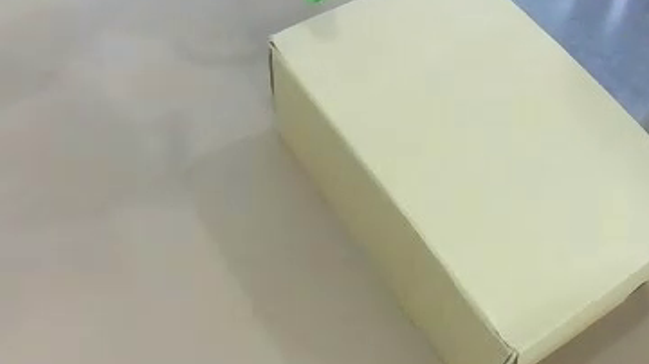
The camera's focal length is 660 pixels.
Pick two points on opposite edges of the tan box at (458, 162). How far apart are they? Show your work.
Physical size: about 24.4 cm
Edge pixels: (355, 236), (584, 72)
Size in pixels = sqrt((584 - 355)^2 + (236 - 72)^2) = 282 px
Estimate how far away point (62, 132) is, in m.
0.642
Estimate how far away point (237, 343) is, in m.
0.527
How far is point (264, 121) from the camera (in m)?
0.650
